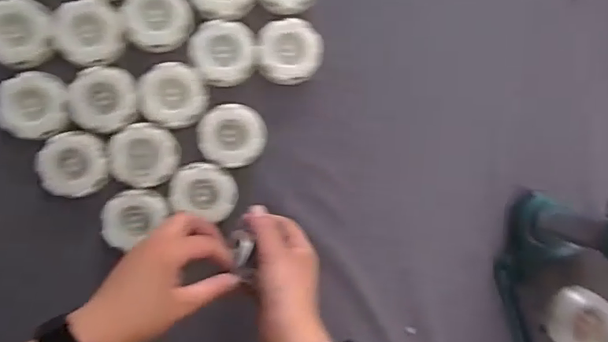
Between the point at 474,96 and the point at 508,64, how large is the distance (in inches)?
2.05

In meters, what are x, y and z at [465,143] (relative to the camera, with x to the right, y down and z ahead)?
(0.178, -0.031, 0.606)

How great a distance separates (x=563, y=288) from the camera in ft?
1.936

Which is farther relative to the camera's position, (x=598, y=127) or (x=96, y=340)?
(x=598, y=127)

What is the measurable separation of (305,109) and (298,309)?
241mm

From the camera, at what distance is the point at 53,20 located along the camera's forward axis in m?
0.582

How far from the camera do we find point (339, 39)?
0.584m

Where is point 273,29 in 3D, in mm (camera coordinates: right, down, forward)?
(-32, -150, 581)

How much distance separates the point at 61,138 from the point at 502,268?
49.3 cm

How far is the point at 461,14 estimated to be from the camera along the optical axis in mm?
588

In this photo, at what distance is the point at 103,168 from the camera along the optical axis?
574 mm

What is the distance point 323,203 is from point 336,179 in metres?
0.030

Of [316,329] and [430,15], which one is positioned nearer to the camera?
[316,329]

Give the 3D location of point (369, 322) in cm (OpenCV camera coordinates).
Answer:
(7.2, 16.5, 59.7)

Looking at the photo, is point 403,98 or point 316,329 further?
point 403,98

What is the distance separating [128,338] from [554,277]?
44.4 centimetres

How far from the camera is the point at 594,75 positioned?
62.3cm

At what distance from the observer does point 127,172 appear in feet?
1.907

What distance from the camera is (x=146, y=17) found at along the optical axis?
58.4cm

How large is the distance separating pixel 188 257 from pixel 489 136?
0.361m

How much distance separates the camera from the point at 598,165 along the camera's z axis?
62.8cm
